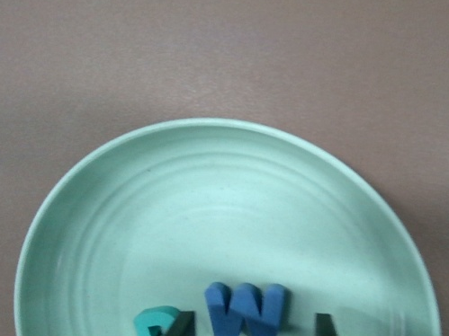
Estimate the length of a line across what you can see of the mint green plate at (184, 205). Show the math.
Actual size ≈ 18.6 cm
Edges: (16, 303), (407, 232)
Size in the image = sqrt((407 - 16)^2 + (303 - 232)^2) = 397 px
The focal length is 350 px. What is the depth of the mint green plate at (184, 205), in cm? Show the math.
Depth = focal length * actual size / size in the image = 350 * 18.6 / 397 = 16.4 cm
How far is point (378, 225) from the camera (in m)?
0.153
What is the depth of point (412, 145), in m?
0.161
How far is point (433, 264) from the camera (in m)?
0.168
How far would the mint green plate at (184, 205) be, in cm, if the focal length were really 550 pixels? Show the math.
Depth = focal length * actual size / size in the image = 550 * 18.6 / 397 = 25.8 cm
